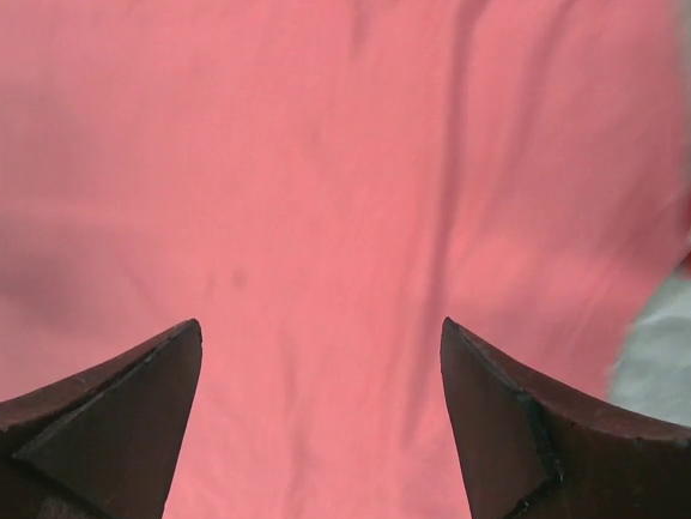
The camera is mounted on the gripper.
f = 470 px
claw tip to the pink cloth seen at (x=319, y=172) distance: 17.6 cm
